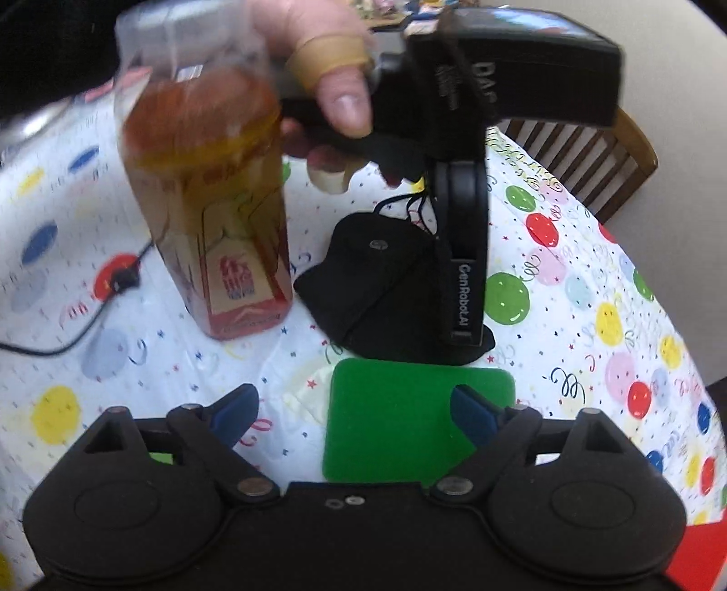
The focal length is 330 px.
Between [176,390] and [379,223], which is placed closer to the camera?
[176,390]

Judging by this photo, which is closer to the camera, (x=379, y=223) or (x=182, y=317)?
(x=182, y=317)

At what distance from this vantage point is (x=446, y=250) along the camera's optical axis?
0.429 ft

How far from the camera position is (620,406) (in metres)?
0.22

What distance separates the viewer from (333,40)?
0.10 m

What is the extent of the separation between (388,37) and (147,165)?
0.66 m

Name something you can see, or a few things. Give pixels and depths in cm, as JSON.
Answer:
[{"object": "green sponge", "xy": [408, 423], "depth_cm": 16.9}]

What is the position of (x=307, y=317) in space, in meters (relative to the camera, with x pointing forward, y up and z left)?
(0.221, -0.004, 0.032)

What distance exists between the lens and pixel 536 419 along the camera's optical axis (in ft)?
0.27

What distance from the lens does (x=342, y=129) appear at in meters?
0.12

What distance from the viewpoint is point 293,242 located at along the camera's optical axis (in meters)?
0.25

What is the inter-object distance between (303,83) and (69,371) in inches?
9.35

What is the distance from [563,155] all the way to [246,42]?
1058 mm

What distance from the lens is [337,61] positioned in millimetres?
102

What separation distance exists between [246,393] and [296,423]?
0.07 metres

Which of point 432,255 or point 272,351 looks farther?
point 432,255

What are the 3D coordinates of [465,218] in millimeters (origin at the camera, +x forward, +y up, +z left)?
(122, 35, -42)

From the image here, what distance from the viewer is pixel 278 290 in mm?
186
